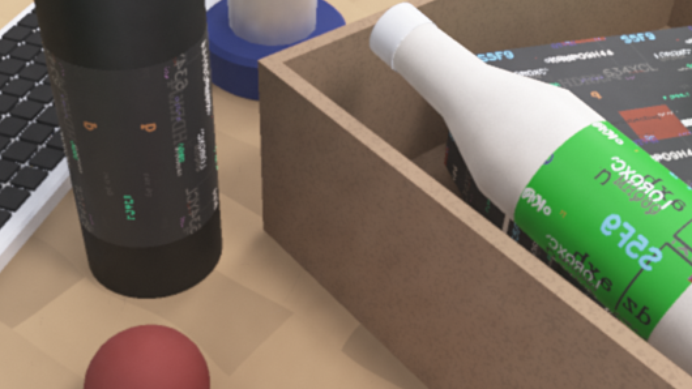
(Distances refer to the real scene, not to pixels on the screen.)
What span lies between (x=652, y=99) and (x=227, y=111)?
280mm

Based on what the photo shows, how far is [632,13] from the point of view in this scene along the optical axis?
0.68 metres

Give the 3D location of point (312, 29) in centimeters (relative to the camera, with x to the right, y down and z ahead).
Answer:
(-2.3, -11.7, 63.8)

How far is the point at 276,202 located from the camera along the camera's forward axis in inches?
20.16

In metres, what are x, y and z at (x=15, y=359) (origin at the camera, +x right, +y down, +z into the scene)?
(-0.167, 0.083, 0.466)

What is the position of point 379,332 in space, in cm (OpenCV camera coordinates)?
(1.7, 7.2, 47.8)

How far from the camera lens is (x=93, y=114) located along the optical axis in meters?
0.41

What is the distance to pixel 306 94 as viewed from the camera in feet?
1.44

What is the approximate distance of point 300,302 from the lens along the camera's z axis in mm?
500

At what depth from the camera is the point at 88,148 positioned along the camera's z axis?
43.1 cm

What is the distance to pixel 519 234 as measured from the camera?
0.48 meters

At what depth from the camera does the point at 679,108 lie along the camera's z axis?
1.613 ft

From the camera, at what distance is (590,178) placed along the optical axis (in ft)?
1.20
